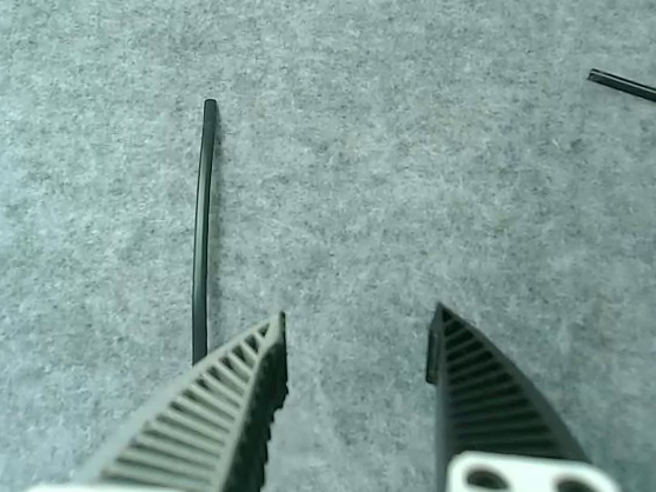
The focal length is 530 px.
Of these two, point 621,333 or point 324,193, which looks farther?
point 324,193

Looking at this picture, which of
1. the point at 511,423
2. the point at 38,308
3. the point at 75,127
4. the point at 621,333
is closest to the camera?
the point at 511,423

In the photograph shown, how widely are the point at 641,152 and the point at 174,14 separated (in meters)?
0.222

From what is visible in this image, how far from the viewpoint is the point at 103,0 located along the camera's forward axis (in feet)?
0.879

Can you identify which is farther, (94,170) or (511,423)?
(94,170)

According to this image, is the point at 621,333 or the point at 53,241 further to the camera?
the point at 53,241

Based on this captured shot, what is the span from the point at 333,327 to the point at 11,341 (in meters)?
0.127

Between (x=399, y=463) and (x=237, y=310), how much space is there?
0.268 feet

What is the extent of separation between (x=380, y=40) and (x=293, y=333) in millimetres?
141

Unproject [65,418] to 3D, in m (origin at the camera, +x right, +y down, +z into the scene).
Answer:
(-0.097, 0.064, 0.201)

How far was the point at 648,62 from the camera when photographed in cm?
22.8

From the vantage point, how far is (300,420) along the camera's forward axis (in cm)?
19.3

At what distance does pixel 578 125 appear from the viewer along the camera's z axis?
22.1 centimetres

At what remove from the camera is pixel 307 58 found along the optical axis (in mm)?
245

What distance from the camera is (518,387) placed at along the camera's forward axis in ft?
0.314

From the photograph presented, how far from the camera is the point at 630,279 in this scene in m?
0.198

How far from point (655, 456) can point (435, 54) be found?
18.1 cm

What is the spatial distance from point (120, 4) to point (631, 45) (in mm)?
243

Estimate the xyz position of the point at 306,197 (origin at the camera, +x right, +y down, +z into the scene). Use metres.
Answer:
(-0.009, -0.020, 0.221)

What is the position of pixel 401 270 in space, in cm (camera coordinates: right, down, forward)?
(2.9, 0.9, 20.8)

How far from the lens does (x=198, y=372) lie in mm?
105

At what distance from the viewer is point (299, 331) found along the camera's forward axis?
0.667ft

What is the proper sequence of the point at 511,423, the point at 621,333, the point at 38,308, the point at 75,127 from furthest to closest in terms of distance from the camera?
1. the point at 75,127
2. the point at 38,308
3. the point at 621,333
4. the point at 511,423
